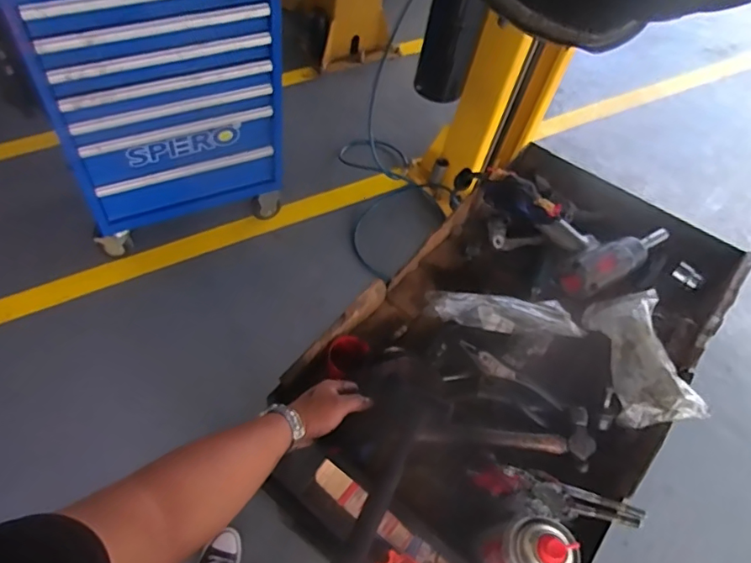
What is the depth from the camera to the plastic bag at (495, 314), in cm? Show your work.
Opposite edges: (426, 308), (575, 323)
True size across the line of sight ≈ 25.0 cm
Size in the image = √((575 − 426)² + (323 − 308)²) = 150 px
Focal length ≈ 510 px
Depth = focal length × true size ÷ size in the image = 510 × 25.0 ÷ 150 = 85.0 cm
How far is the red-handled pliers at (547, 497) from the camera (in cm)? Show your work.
Opposite edges: (469, 477), (646, 514)
True size across the line of sight ≈ 24.0 cm
Size in the image = √((646 − 469)² + (514 − 477)²) = 181 px
Depth = focal length × true size ÷ size in the image = 510 × 24.0 ÷ 181 = 67.6 cm
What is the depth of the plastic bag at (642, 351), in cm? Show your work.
Opposite edges: (620, 296), (665, 422)
True size across the line of sight ≈ 21.0 cm
Size in the image = √((665 − 620)² + (422 − 296)²) = 134 px
Depth = focal length × true size ÷ size in the image = 510 × 21.0 ÷ 134 = 79.9 cm
